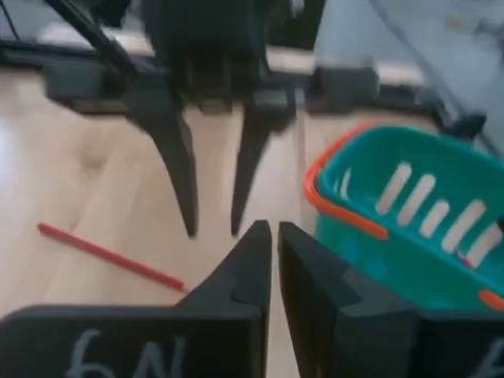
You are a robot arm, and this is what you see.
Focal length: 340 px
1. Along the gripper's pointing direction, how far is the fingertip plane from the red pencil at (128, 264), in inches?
7.0 inches
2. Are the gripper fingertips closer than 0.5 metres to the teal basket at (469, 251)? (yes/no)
Yes
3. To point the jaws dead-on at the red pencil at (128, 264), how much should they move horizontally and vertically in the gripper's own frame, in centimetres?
11.2 centimetres to the left, 12.1 centimetres down
